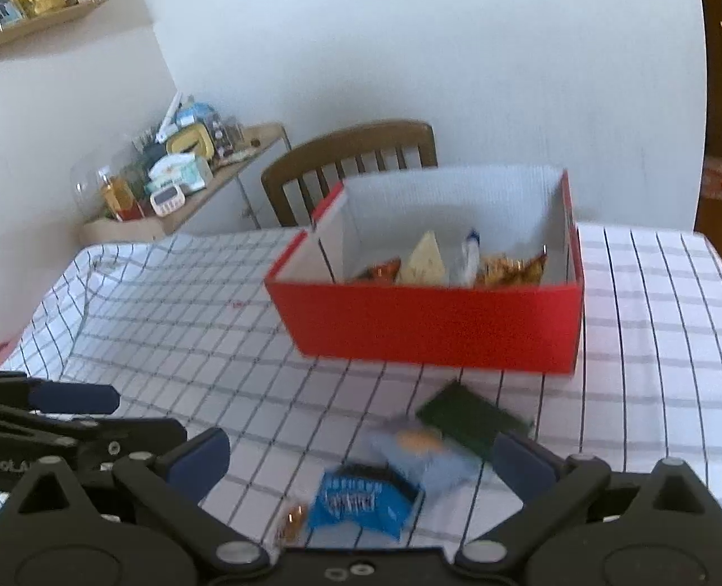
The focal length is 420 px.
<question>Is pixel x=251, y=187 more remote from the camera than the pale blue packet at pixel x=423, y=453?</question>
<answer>yes</answer>
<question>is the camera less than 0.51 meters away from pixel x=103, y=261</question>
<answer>no</answer>
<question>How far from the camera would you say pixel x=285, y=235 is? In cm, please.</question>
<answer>68.8</answer>
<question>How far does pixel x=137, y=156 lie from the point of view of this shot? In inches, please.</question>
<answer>40.5</answer>
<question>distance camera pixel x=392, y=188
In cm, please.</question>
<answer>51.1</answer>
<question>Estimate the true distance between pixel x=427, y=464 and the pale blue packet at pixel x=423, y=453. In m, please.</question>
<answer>0.012</answer>
